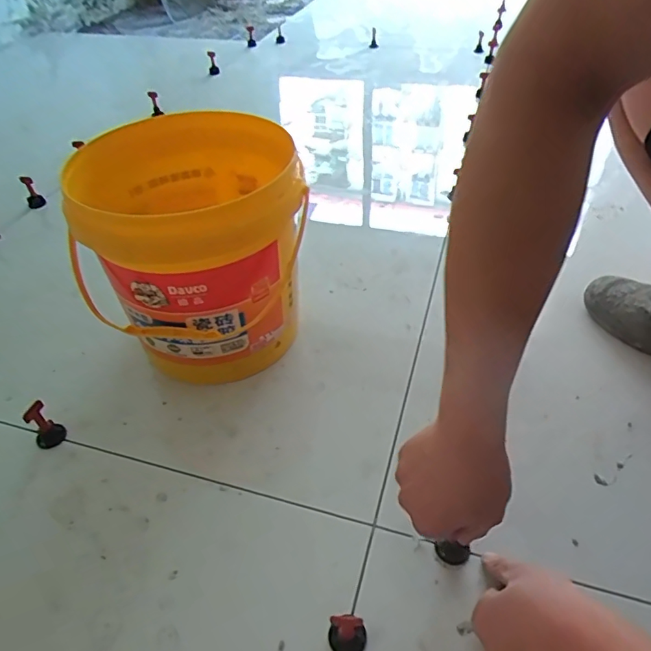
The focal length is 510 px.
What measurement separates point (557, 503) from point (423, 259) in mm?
398

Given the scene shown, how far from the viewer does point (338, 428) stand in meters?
0.56

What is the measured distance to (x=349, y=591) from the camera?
439 mm

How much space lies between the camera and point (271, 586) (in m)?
0.44

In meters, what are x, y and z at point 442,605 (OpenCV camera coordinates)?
(0.099, 0.237, 0.427)

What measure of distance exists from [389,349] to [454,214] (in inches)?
13.42

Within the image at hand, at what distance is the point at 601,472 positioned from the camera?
0.51 meters

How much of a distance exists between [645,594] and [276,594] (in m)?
0.31

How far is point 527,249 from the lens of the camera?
12.33 inches

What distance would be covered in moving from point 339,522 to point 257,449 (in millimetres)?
119

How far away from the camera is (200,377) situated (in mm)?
598

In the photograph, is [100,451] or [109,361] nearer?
[100,451]

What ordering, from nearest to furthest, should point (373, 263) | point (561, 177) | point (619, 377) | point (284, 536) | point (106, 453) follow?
point (561, 177), point (284, 536), point (106, 453), point (619, 377), point (373, 263)

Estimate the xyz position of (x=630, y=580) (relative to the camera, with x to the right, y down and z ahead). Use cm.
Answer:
(26.3, 22.0, 43.6)

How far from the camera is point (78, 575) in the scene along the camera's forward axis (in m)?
0.45

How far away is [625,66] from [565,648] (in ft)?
1.12

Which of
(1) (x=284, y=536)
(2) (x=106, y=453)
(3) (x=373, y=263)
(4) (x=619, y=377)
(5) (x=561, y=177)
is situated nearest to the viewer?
(5) (x=561, y=177)

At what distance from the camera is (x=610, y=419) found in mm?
556

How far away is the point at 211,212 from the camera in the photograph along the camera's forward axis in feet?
1.45

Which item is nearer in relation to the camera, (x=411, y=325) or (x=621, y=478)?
(x=621, y=478)

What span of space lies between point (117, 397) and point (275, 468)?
0.22 m

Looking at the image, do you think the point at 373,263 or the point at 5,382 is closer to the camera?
the point at 5,382

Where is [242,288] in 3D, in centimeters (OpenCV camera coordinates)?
(-8.5, -3.8, 52.1)
